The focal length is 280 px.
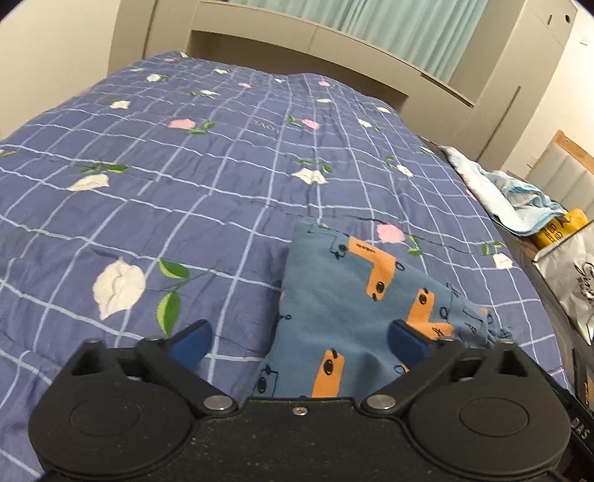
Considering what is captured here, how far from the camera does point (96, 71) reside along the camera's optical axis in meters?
1.038

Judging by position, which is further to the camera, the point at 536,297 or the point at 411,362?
the point at 536,297

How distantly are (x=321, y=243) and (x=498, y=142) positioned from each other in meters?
2.183

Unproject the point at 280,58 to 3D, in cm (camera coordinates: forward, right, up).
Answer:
(137.4, -12.9, 119.0)

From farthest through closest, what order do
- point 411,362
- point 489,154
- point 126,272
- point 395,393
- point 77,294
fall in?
point 489,154
point 126,272
point 77,294
point 411,362
point 395,393

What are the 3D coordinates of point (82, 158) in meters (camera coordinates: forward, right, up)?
(0.255, -0.276, 0.122)

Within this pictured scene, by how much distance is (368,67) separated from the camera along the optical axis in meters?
1.325

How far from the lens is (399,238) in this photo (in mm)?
320

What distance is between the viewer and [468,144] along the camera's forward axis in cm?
163.0

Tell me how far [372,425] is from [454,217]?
1.604 ft

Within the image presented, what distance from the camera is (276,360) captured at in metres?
0.140

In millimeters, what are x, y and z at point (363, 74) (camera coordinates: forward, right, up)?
(1370, 366, 1073)

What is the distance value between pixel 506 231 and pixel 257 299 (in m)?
0.826

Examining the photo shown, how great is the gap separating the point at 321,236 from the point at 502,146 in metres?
2.223

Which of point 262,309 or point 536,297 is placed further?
point 536,297

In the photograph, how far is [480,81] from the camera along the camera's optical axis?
1.358 m

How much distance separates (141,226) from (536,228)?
3.577 feet

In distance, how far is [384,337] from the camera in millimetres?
174

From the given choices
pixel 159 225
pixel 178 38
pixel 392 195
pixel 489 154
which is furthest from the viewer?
pixel 489 154

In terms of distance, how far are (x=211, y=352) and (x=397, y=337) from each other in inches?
4.73

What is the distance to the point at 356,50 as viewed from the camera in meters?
1.255

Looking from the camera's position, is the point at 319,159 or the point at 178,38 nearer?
the point at 319,159

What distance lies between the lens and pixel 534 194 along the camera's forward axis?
32.14 inches
